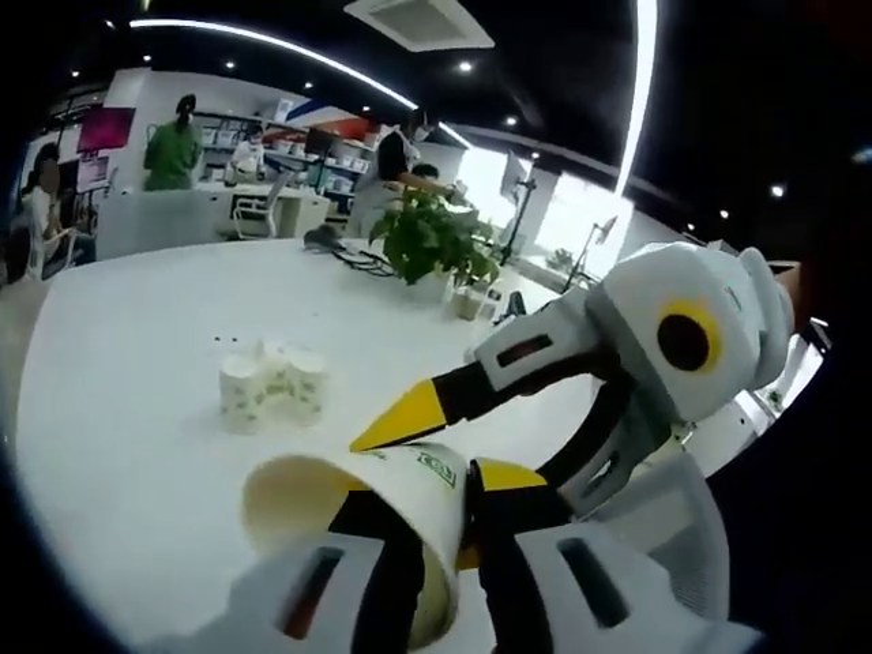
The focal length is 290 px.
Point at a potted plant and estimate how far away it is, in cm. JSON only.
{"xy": [431, 241], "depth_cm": 71.3}
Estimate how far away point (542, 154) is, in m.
4.858
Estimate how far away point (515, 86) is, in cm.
282.7
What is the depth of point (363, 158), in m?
4.806
